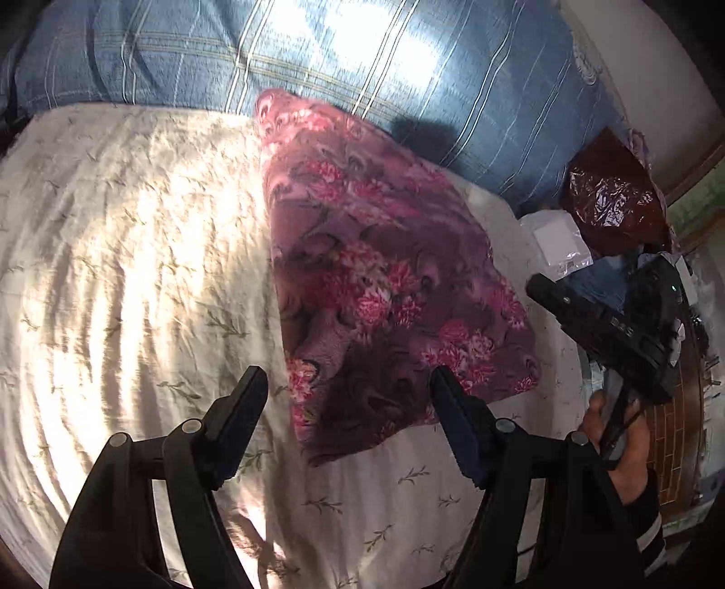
> Report the depth value at the cream leaf-print bedsheet at 127,254. (Unit: metres)
0.140m
> Along the viewing direction, how far away is the spot at pixel 488,165 (metres)?
0.391m
> Tell me whether the spot at pixel 509,91 is closer to the camera than the spot at pixel 142,325. Return a boolean.
False
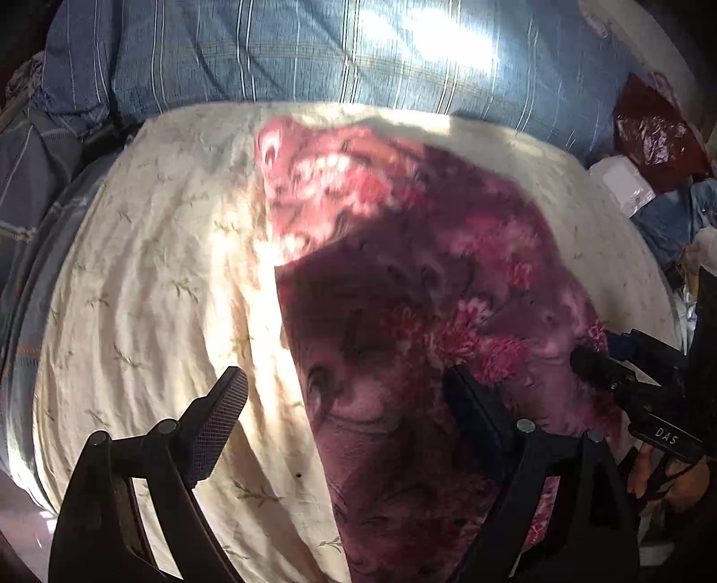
> Report the depth value at the cream sheet at 147,278. (Unit: metres)
0.143m
> Along the viewing direction, how far away is the spot at pixel 511,168 (metres)?
0.272m
> Tell me whether the spot at pixel 170,258 is closer to the camera than the spot at pixel 380,90. Return a boolean.
True
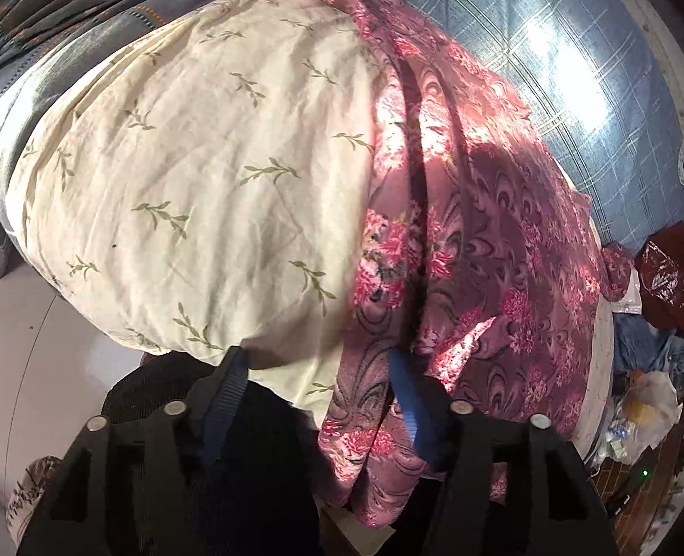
> Report the depth value at the spot at pixel 354,42. (Unit: metres)
0.157m
> Along the viewing direction, how far away is the spot at pixel 201,209 (metres)?
0.108m
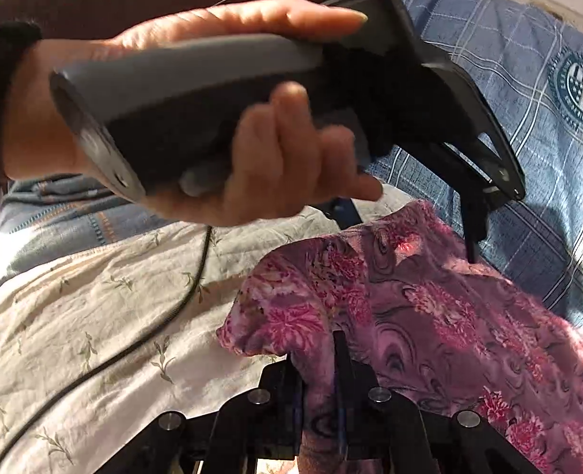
> Report the depth value at the spot at pixel 308,376. (Unit: metres)
0.085m
> Along the viewing direction, how far away is the spot at pixel 120,379 (metres)?
0.142m
